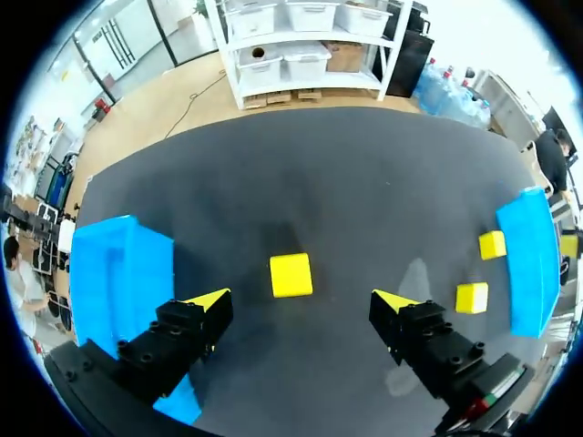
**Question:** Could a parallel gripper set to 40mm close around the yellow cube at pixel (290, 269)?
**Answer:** yes

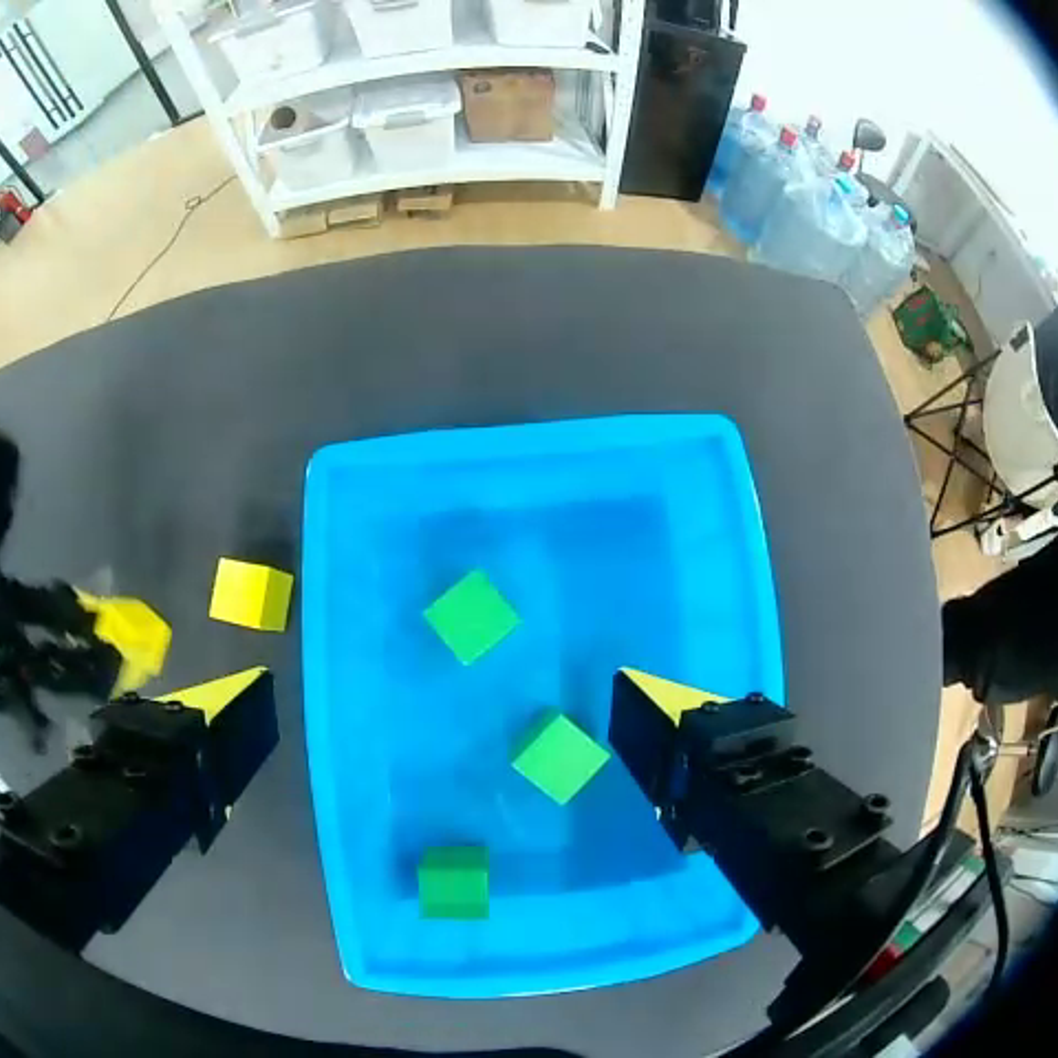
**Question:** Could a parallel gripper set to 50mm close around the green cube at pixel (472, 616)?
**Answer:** yes

